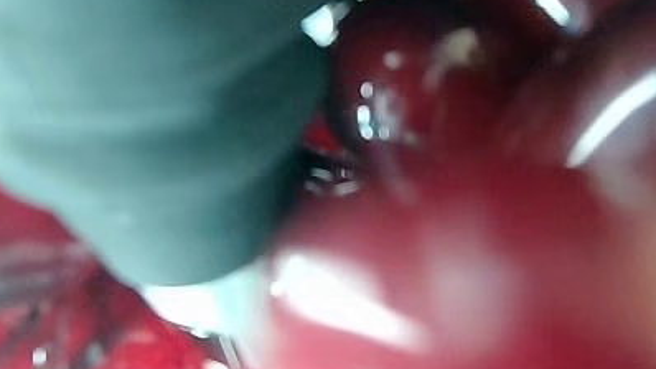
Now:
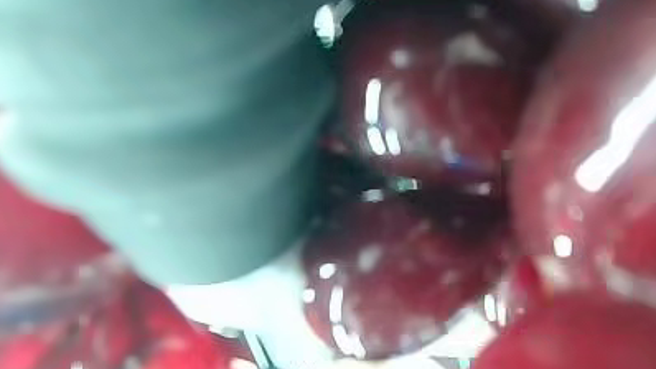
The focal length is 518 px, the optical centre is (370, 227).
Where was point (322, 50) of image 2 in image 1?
on the gripper
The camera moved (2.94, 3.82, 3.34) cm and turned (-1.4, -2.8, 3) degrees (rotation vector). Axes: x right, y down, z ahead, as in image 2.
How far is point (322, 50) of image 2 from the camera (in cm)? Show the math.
Same point in image 1: it moves with the camera, so can't triangulate
Depth ≈ 7.1 cm
